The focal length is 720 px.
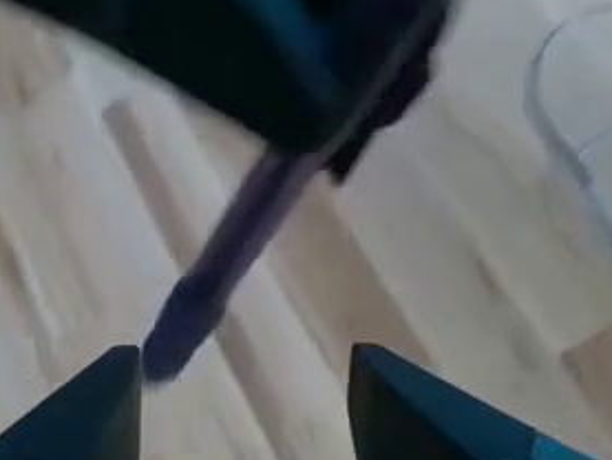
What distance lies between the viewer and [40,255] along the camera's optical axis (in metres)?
0.406

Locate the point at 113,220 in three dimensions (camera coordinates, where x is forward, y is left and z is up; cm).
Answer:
(40.0, 11.1, 0.6)

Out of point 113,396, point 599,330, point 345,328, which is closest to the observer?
point 113,396

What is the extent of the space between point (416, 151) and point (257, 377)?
0.136m

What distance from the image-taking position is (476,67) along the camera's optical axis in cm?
37.1

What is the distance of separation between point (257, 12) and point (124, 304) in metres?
0.310

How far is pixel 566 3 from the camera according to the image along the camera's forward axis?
0.369 metres

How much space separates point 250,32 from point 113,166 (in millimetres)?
329

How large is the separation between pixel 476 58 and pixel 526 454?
32.1 centimetres

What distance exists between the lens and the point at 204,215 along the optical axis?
0.386m

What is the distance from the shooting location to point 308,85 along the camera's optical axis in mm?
102

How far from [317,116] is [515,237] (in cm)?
25.8

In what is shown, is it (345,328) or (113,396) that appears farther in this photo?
(345,328)

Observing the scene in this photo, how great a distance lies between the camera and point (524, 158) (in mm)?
354

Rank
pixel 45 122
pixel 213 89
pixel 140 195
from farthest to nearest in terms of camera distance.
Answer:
pixel 45 122 → pixel 140 195 → pixel 213 89

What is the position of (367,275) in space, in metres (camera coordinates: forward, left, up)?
(0.357, -0.028, -0.022)

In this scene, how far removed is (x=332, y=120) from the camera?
10.5cm

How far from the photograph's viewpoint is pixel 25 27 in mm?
455

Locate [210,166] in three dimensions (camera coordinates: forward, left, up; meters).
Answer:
(0.393, 0.054, 0.035)

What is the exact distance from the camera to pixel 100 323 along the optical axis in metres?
0.384

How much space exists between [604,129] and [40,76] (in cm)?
32.0

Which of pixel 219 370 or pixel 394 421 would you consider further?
pixel 219 370
